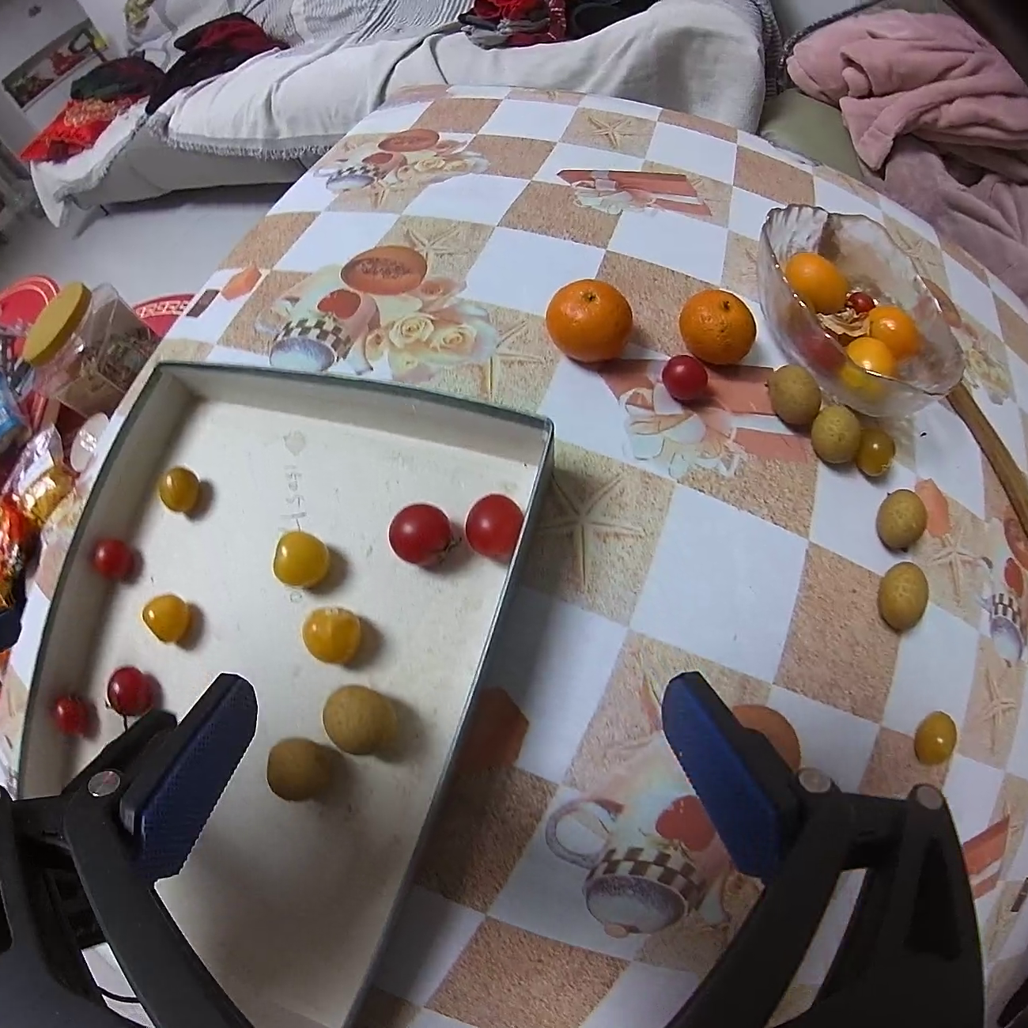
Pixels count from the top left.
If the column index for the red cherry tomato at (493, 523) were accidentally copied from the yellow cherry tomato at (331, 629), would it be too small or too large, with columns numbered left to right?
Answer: too small
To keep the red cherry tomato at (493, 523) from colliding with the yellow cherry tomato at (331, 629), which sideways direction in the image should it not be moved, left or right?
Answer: left
